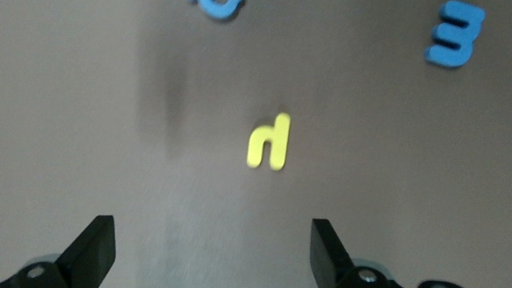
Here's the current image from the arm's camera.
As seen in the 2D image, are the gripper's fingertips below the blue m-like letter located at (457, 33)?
yes
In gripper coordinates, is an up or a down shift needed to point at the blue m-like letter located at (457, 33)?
up
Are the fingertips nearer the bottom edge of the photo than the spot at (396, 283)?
no
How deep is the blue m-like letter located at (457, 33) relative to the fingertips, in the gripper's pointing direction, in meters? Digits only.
0.046
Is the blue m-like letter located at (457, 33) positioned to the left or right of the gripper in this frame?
right
